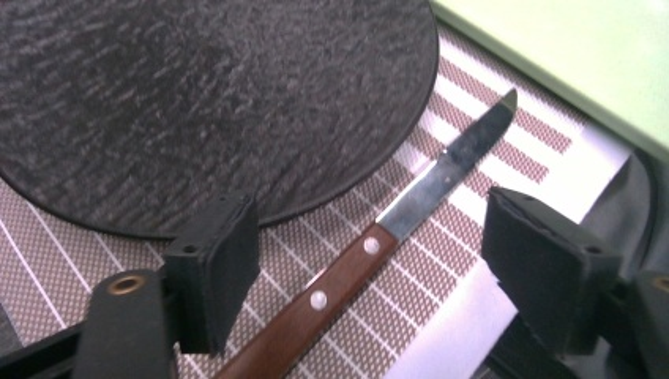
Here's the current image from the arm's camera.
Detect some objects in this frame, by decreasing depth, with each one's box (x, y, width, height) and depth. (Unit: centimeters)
1. light green cutting board: [431, 0, 238, 163]; 18.0 cm
2. round black plate: [0, 0, 439, 238]; 15.0 cm
3. woven striped placemat: [0, 25, 596, 352]; 13.3 cm
4. knife with wooden handle: [216, 90, 302, 289]; 11.9 cm

